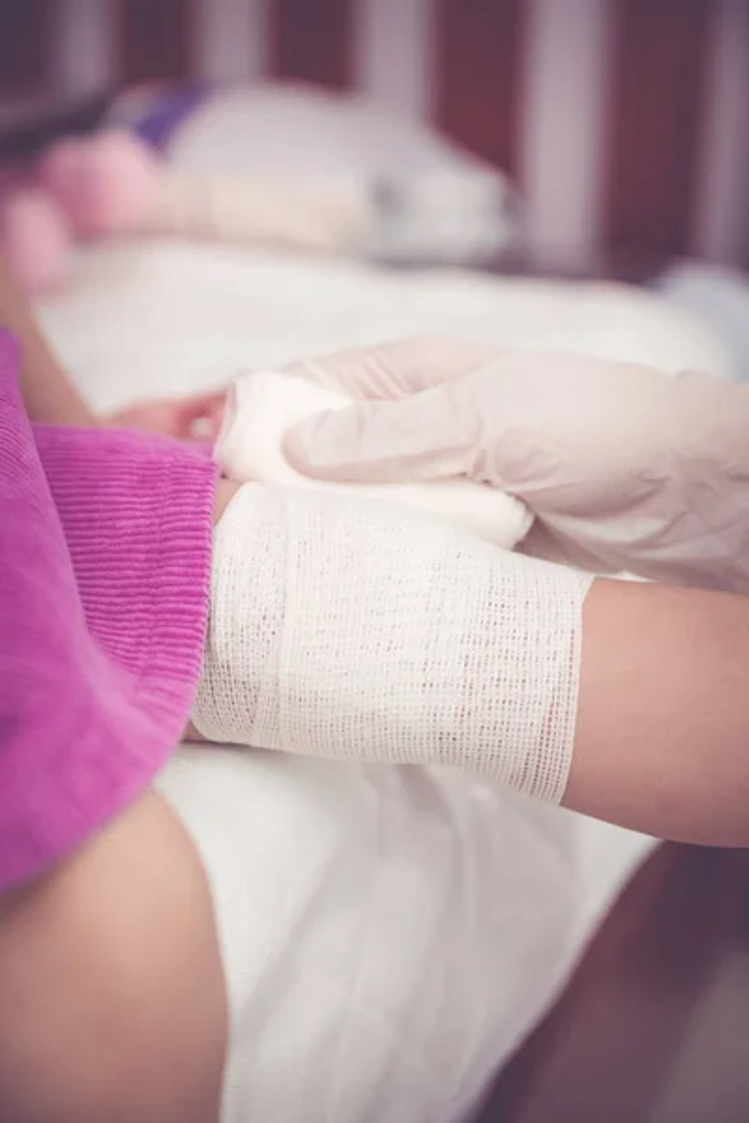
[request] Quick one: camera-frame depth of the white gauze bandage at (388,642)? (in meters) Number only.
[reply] 0.372
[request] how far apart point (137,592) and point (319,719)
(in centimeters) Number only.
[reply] 5.1
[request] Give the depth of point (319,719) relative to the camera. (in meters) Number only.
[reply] 0.378
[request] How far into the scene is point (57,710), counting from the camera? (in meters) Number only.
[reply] 0.339
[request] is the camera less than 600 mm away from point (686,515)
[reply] Yes
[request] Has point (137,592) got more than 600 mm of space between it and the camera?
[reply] No
